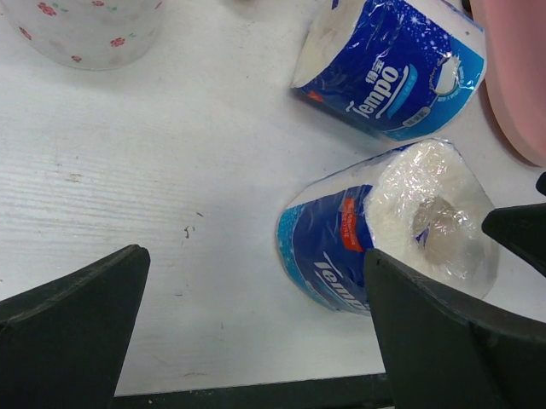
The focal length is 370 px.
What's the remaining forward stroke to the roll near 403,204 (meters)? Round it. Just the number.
0.05

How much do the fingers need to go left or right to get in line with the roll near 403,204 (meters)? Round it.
right by 0.08

